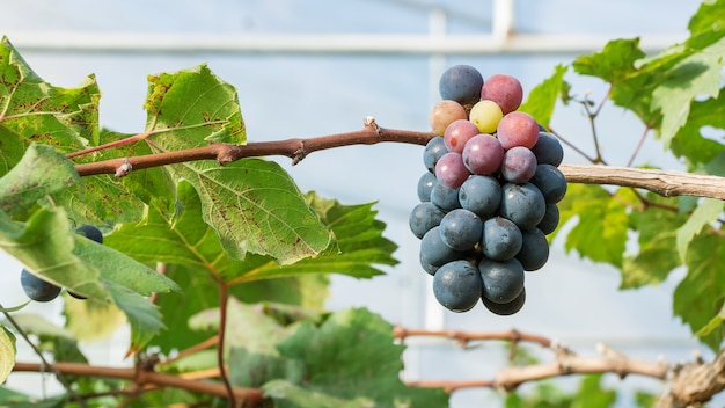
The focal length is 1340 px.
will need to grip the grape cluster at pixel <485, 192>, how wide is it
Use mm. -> Roughly 58mm
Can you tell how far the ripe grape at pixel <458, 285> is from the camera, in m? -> Roughly 0.521m
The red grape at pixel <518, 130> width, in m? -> Roughly 0.017m
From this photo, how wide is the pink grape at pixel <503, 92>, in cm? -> Roughly 1.8cm
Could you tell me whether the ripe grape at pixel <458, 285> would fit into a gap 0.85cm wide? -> No
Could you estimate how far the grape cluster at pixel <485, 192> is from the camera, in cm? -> Roughly 52.6cm
